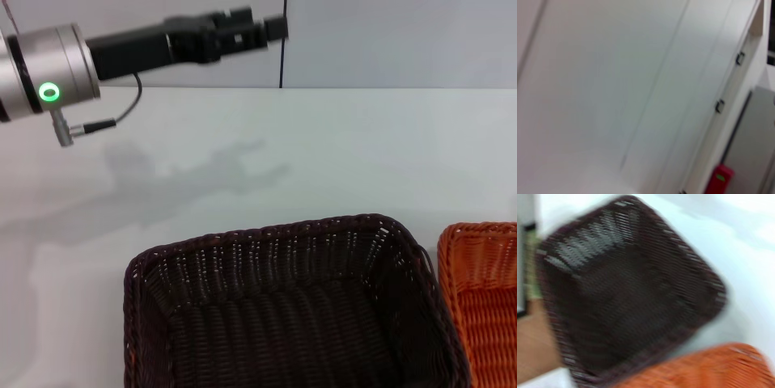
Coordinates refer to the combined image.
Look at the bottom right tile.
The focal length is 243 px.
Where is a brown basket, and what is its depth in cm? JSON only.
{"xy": [626, 291], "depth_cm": 41.8}
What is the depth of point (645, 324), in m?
0.377
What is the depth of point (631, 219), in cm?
43.3
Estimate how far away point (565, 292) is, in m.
0.389
